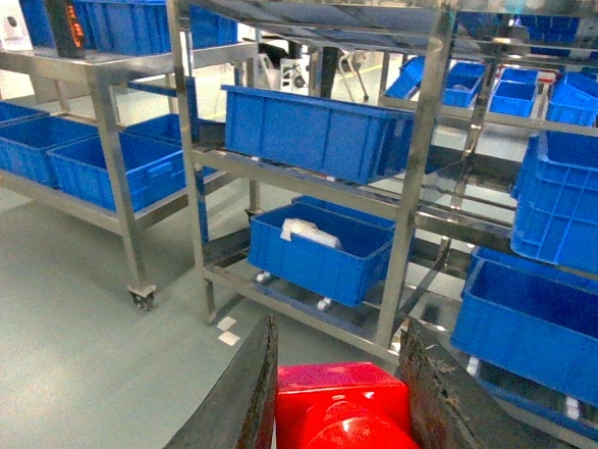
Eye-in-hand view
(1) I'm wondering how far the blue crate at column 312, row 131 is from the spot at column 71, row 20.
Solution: They're about 0.857 m apart.
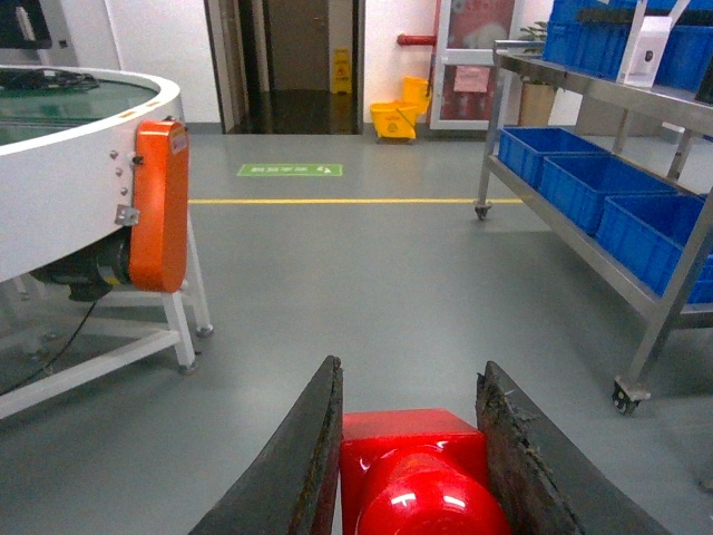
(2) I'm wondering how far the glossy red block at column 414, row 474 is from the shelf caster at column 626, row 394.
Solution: They're about 1.552 m apart.
